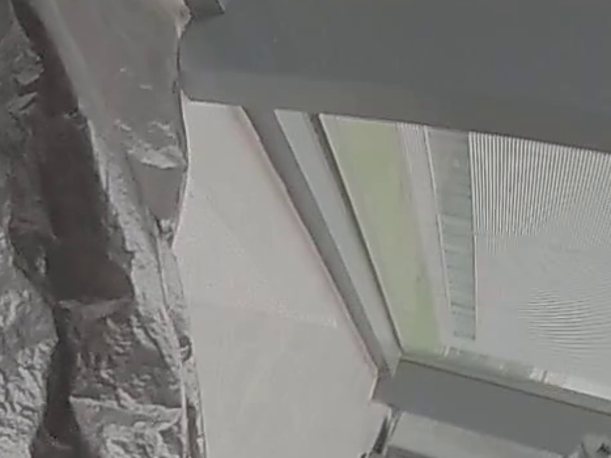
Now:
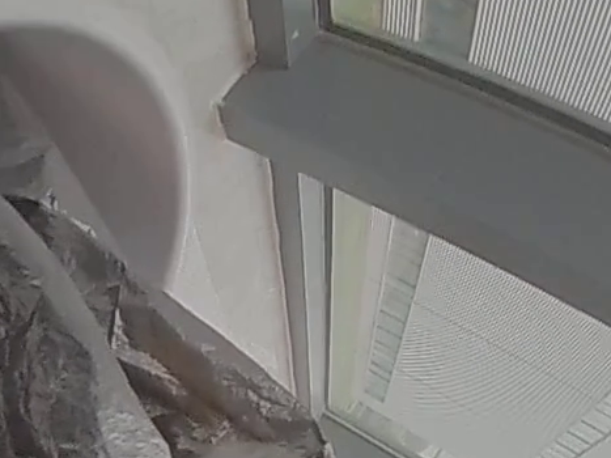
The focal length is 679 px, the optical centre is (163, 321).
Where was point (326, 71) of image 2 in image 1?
[266, 1]
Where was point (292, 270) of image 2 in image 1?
[316, 220]
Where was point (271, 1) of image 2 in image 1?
out of view
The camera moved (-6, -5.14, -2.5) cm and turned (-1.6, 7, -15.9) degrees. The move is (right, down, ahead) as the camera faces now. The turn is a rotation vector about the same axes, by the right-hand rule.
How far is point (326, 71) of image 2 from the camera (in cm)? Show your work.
In image 1: (266, 1)
Lens distortion: too large to triangulate
Depth ≈ 67.0 cm
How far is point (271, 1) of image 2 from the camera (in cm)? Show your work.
In image 1: out of view, so can't triangulate
Depth ≈ 63.4 cm
